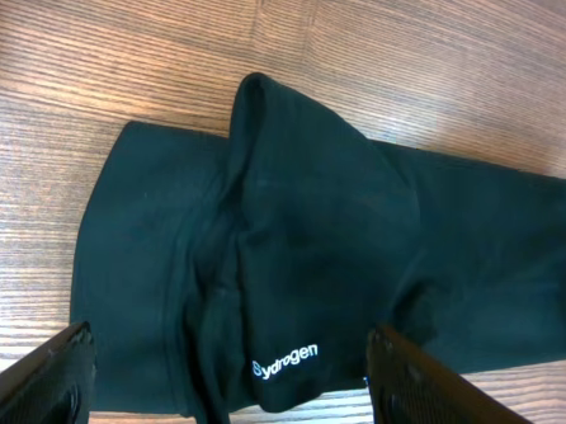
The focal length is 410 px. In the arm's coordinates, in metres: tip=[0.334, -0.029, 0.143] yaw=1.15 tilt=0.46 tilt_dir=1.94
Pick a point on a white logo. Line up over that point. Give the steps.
White logo: at (284, 363)
Where the gripper would land: (146, 220)
Offset right in the image ≈ 0.087 m
Offset up in the image ≈ -0.098 m
Image right, in the arm's axes = (cos(yaw), sin(yaw)) = (cos(1.15), sin(1.15)) = (0.408, 0.913)
Image up, in the arm's axes = (-sin(yaw), cos(yaw)) = (-0.913, 0.408)
Move = offset right * image right + offset up * image up = 0.087 * (0.408, 0.913) + (-0.098) * (-0.913, 0.408) = (0.125, 0.039) m
Target = tip + move = (0.334, -0.029) + (0.125, 0.039) = (0.459, 0.010) m
Distance to move = sqrt(0.125^2 + 0.039^2) = 0.131 m
Already lined up (within 0.02 m)? 0.131 >= 0.02, so no
